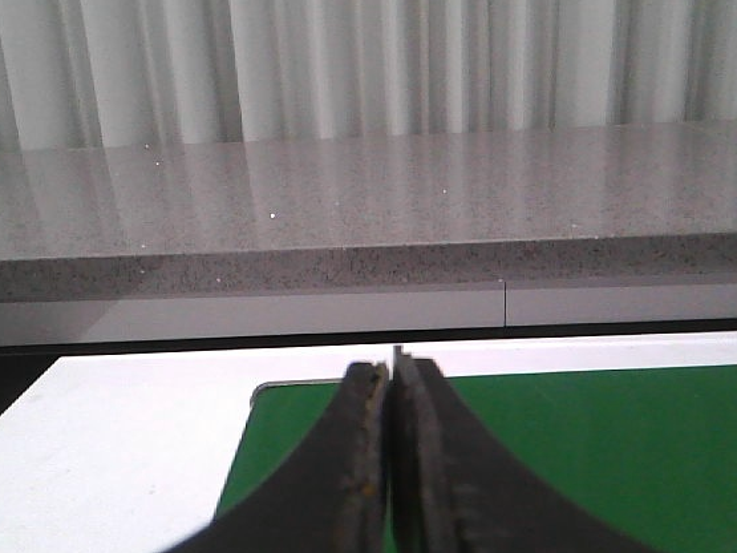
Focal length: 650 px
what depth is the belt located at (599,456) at Approx. 324 millimetres.
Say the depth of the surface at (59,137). Approx. 1142 millimetres.
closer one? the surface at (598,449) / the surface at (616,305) The surface at (598,449).
